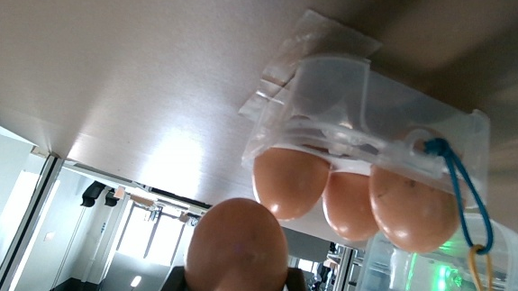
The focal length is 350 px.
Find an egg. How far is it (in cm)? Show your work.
Location: (236, 260)
Edge pixels: (188, 248), (284, 280)
Size in pixels = √((284 − 188)² + (280 − 248)²) = 101 px
True size ≈ 4.3 cm
Distance = focal length × true size / size in pixels = 350 × 4.3 / 101 = 14.9 cm
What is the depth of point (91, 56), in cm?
22.2
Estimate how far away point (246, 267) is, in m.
0.137
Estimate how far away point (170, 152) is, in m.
0.474
